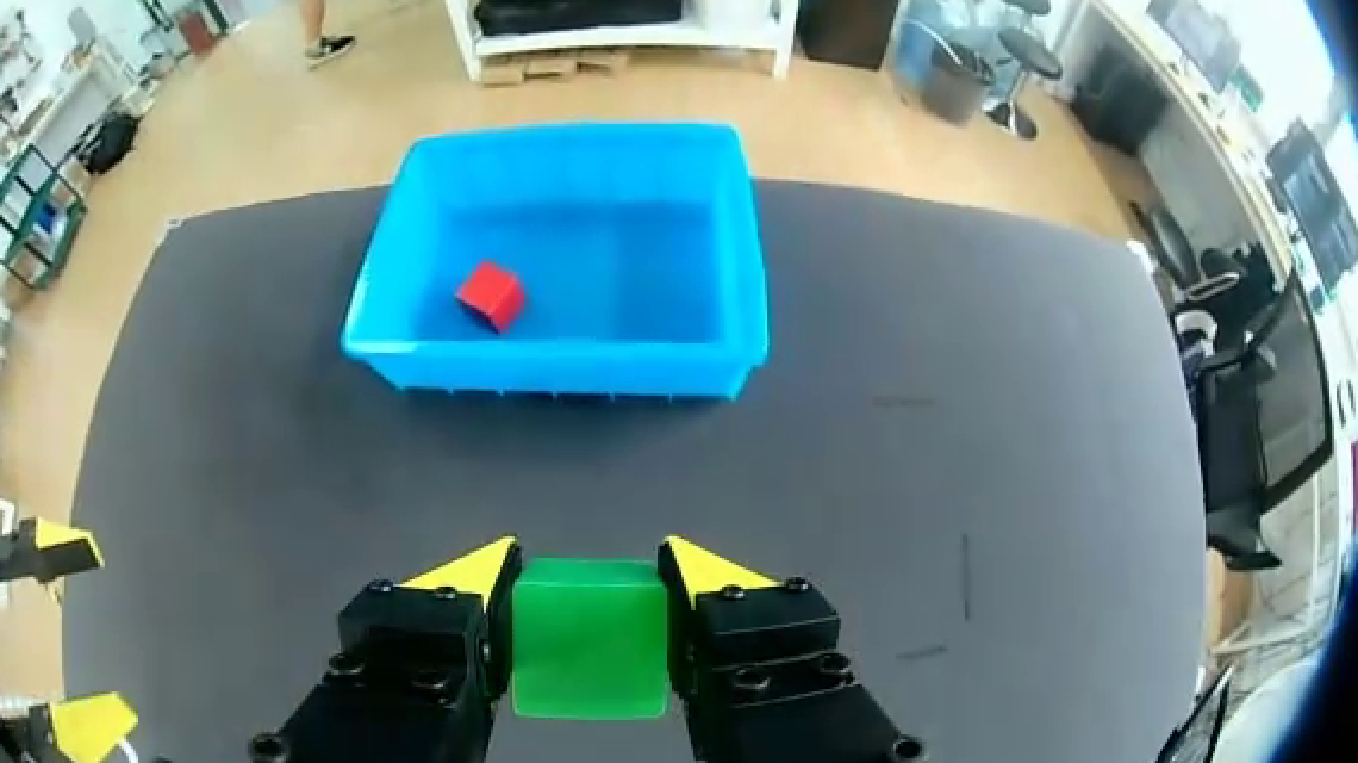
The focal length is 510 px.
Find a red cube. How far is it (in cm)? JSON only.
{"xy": [494, 296], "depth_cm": 30.3}
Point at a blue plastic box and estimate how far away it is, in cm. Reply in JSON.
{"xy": [625, 227], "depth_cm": 35.4}
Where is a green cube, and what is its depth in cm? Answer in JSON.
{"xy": [589, 618], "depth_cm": 9.5}
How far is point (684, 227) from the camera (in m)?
0.350
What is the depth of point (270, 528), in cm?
27.7
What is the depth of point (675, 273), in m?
0.334
